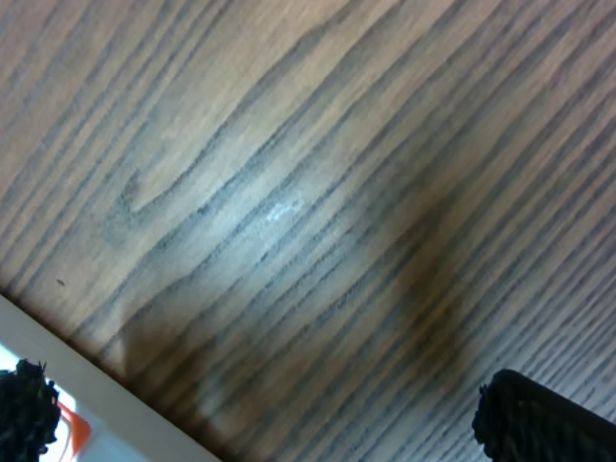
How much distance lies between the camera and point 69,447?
10.3cm

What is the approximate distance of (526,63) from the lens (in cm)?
11.3

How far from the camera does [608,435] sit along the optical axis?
68 mm

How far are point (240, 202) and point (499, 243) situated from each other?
0.225 ft

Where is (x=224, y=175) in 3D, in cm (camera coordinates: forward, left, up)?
(12.0, 2.3, 1.5)

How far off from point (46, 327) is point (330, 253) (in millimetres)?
88

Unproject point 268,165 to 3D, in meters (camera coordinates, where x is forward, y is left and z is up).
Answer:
(0.119, 0.011, 0.018)

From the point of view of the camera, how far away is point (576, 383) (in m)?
0.12

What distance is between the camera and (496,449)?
9.6 centimetres

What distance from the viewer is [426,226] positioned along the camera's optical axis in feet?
0.38

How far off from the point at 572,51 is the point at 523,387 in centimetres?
8.3

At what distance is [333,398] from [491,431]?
0.04m

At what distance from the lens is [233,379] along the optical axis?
0.12 metres

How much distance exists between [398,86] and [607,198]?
5.9cm

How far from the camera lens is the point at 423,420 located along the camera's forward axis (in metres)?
0.12

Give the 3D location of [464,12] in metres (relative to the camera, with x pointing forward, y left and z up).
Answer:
(0.114, -0.040, 0.056)

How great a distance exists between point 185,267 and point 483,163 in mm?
84

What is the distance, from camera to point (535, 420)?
8.2 centimetres
